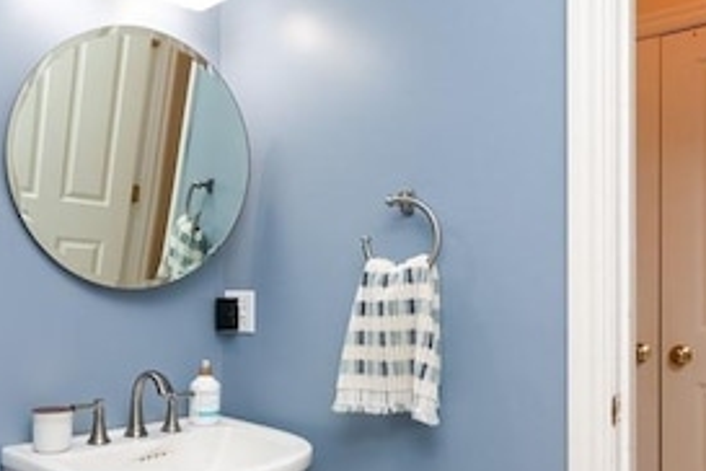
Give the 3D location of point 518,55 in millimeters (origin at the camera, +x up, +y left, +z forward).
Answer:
(339, -311, 1387)

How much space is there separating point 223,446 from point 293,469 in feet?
1.02

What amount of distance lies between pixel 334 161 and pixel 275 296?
38 centimetres

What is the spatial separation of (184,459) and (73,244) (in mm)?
560

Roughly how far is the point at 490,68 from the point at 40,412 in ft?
3.85

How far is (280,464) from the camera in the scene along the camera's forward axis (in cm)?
125

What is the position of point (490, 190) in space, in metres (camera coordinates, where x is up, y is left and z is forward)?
(0.08, -0.27, 1.40)

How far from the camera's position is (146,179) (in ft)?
5.42

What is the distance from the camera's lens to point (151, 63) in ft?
5.51

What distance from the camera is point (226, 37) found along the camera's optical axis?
189cm

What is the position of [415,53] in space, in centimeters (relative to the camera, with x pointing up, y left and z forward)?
(39, -12, 153)

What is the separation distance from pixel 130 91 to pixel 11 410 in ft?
2.63

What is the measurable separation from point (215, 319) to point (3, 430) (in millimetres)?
631

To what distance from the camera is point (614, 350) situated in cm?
124

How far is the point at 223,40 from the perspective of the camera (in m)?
1.89

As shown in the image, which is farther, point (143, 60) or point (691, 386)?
point (691, 386)

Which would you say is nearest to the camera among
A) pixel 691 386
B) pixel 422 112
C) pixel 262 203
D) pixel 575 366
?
pixel 575 366

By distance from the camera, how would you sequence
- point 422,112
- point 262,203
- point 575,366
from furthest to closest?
point 262,203
point 422,112
point 575,366

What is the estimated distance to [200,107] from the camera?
5.76 ft

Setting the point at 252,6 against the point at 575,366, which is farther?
the point at 252,6

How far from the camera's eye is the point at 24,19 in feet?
4.76

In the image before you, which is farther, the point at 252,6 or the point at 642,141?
the point at 642,141

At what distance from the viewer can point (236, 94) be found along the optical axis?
1853 mm
